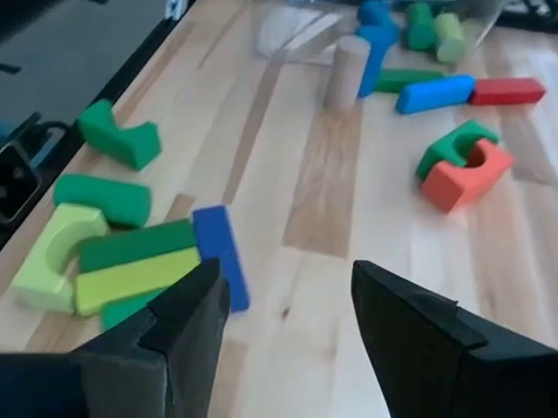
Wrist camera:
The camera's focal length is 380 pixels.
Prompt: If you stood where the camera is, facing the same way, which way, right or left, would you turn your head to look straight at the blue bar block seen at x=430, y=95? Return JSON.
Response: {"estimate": "right"}

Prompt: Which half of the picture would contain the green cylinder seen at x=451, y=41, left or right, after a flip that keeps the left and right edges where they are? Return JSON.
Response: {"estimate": "right"}

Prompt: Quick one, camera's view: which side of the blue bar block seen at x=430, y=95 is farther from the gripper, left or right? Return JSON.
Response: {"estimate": "right"}

